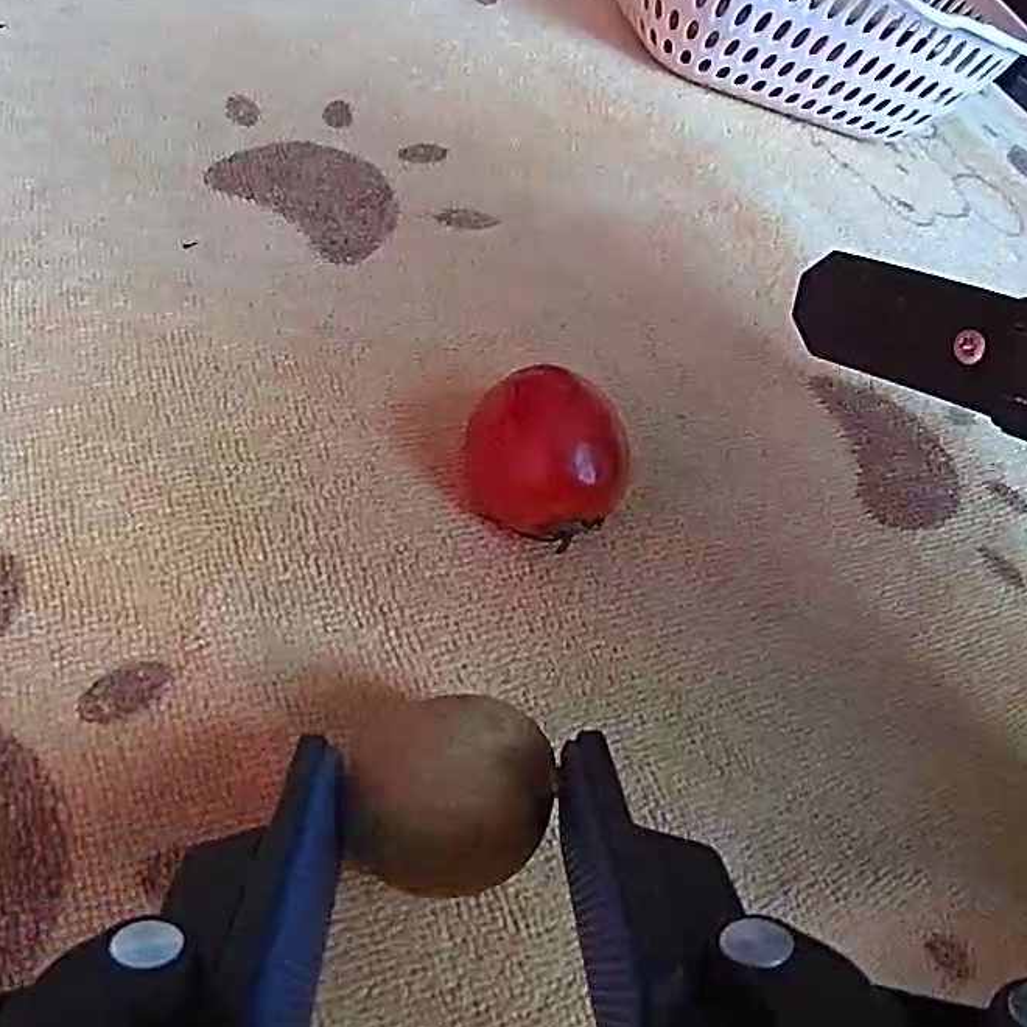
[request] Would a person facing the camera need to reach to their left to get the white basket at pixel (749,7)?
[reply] Yes
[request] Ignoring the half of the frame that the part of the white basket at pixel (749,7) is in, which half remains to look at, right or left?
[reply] Left
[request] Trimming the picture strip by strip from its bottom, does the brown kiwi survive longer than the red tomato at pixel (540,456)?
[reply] No
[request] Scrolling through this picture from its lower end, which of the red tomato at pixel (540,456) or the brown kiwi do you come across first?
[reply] The brown kiwi
